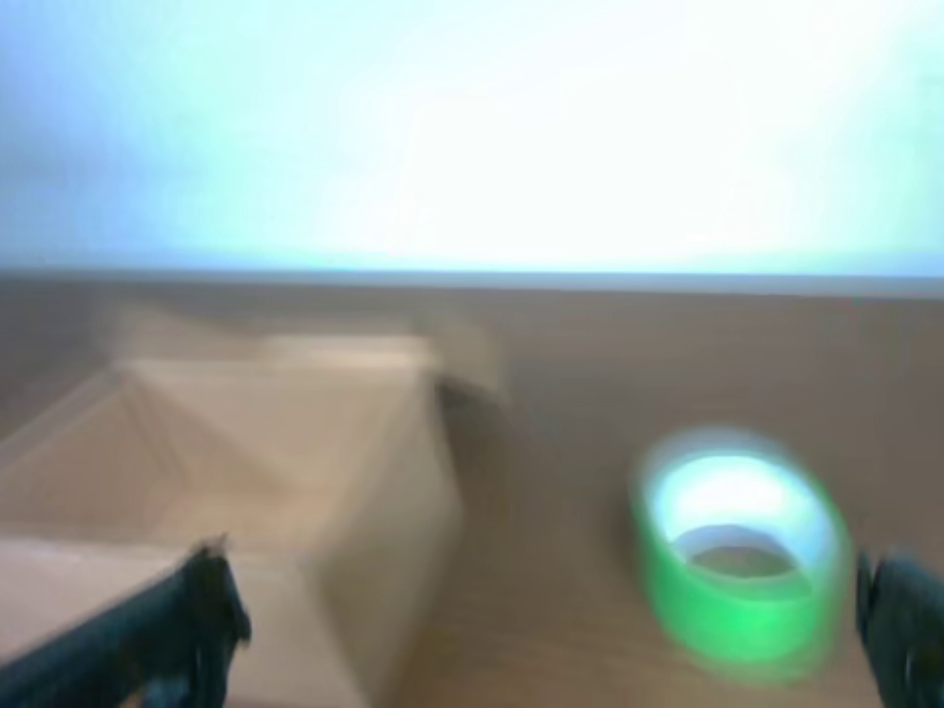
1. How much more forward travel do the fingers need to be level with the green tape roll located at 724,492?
~8.2 inches
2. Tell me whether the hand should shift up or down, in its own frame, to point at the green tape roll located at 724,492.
down
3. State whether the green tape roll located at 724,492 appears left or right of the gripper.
right
